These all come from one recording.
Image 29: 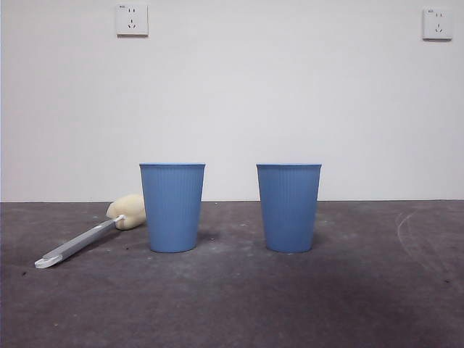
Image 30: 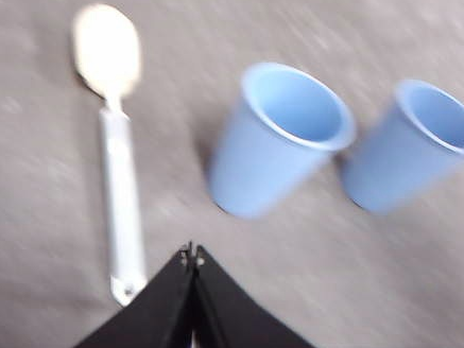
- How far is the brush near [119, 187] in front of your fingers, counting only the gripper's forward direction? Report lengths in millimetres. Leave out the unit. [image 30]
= 213
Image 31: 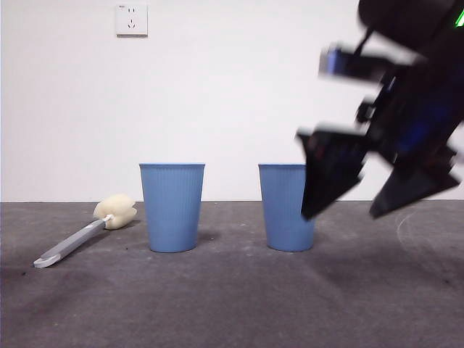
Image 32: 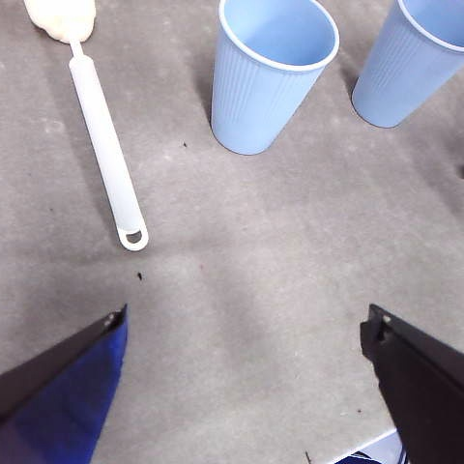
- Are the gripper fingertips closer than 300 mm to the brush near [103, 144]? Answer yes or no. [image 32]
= Yes.
